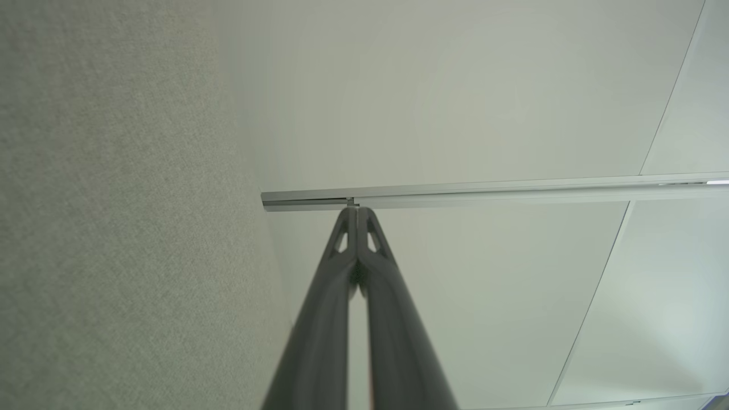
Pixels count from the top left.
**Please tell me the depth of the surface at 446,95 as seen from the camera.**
About 63.5 cm.

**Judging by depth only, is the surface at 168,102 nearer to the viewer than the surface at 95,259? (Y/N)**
N

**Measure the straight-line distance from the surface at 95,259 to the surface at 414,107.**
That's roughly 61.4 cm.

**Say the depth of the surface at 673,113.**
It's roughly 62.9 cm from the lens.

